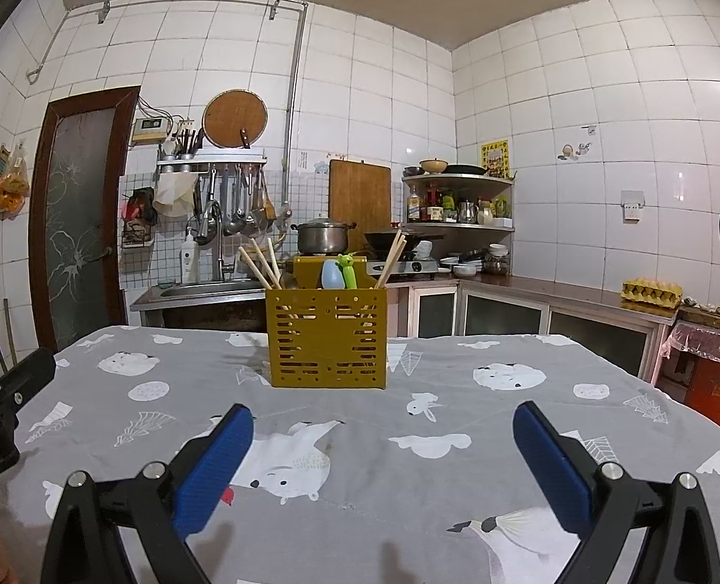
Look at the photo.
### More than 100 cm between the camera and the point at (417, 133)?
yes

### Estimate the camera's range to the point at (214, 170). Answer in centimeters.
approx. 145.8 cm

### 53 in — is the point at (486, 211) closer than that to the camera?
no

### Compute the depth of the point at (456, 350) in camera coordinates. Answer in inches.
approx. 20.8 in

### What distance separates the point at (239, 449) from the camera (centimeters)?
approx. 9.3 cm

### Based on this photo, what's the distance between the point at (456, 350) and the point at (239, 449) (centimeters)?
approx. 48.4 cm

